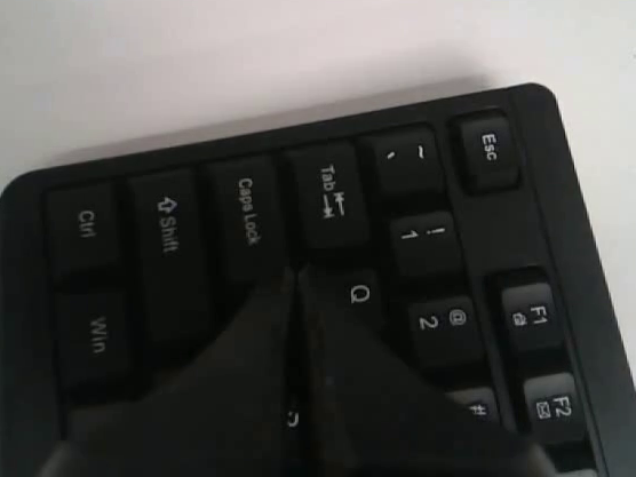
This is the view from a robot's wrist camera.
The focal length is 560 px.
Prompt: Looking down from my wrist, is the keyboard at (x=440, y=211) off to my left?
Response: no

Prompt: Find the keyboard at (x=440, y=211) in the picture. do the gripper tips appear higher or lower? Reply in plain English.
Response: The gripper tips are lower in the picture.

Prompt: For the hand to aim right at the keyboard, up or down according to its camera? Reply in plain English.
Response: I'd say up.

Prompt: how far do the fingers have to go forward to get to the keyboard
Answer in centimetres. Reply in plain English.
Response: 1.7 centimeters forward.

